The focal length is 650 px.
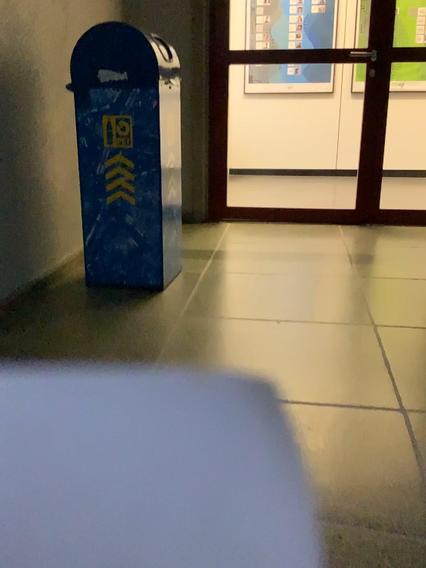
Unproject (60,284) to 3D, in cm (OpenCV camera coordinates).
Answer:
(-69, 0, 292)

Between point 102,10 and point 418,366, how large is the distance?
2.66 meters

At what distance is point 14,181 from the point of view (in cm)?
253

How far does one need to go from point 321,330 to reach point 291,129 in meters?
2.25

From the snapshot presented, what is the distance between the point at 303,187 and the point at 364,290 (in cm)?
168

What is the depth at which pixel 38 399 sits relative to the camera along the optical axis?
1.81 m

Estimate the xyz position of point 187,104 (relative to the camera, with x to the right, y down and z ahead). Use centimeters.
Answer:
(-16, -117, 423)

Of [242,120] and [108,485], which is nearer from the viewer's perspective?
[108,485]

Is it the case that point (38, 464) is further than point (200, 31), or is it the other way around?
point (200, 31)

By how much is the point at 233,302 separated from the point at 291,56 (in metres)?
2.12

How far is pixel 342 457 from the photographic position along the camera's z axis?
1579 millimetres

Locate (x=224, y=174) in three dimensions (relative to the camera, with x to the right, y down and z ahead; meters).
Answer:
(0.08, -0.73, 4.34)

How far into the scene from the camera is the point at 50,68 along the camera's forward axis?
2892mm

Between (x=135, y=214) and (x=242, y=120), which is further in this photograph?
(x=242, y=120)

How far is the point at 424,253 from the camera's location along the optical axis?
3480 millimetres

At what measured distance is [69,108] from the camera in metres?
3.11

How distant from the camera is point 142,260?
2808 mm

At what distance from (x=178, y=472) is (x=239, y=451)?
163 mm

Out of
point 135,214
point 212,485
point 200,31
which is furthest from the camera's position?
point 200,31

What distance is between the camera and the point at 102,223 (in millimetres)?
2792

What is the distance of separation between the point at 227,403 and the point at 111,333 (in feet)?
2.30

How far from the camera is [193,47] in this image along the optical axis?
4.17 m

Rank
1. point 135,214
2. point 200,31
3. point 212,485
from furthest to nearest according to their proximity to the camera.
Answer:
point 200,31 > point 135,214 > point 212,485
